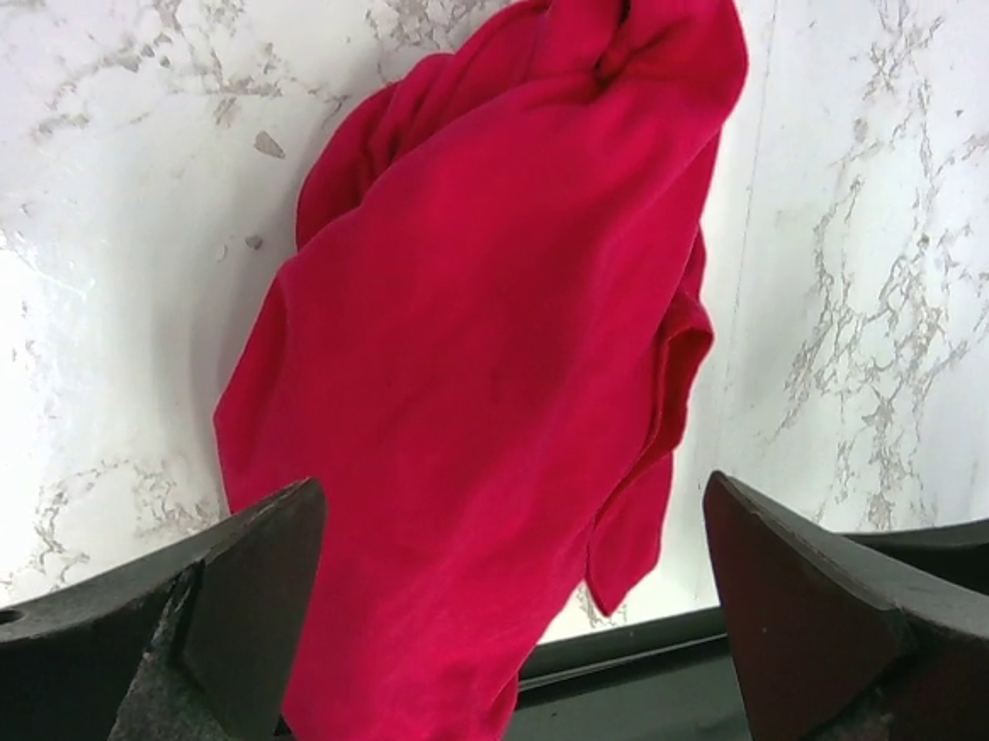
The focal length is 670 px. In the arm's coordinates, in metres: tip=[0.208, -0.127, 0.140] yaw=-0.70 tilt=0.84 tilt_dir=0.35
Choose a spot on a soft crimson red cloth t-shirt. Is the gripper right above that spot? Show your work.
Soft crimson red cloth t-shirt: pixel (476, 349)
Where the gripper would land: (392, 429)
Gap right in the picture ≈ 0.030 m
Gap up in the picture ≈ 0.025 m
Picture right, in the arm's axes = (cos(yaw), sin(yaw)) = (cos(-0.70), sin(-0.70)) = (0.765, -0.644)
Picture up, in the arm's axes = (-sin(yaw), cos(yaw)) = (0.644, 0.765)
Move = gap right · picture right + gap up · picture up = 0.030 · (0.765, -0.644) + 0.025 · (0.644, 0.765) = (0.039, 0.000) m
Goal = tip + move = (0.208, -0.127) + (0.039, 0.000) = (0.247, -0.127) m
Distance to move = √(0.039² + 0.000²) = 0.039 m
Lined up (within 0.02 m)? 0.039 ≥ 0.02, so no
